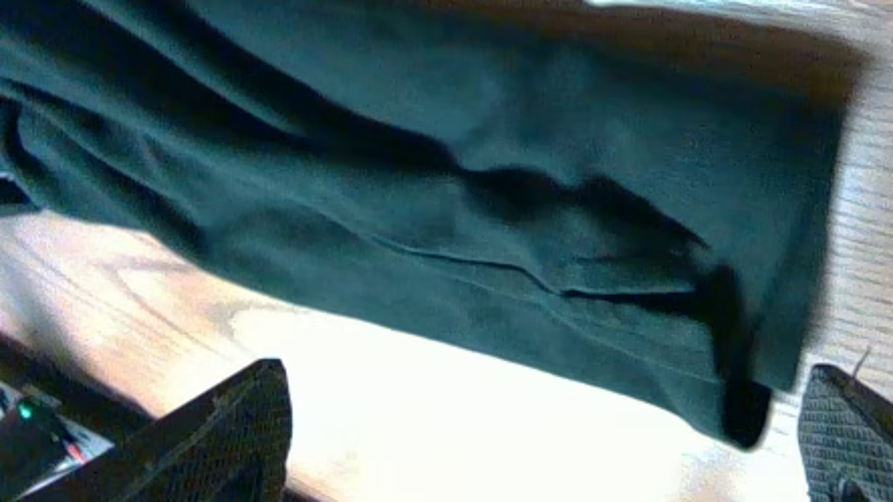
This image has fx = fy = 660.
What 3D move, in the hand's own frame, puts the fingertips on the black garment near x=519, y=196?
left: 0.9 cm; down: 2.0 cm; forward: 11.2 cm
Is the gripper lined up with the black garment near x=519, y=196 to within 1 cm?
nope
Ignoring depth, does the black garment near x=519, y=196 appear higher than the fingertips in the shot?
yep
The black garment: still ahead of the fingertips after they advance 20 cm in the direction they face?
nope
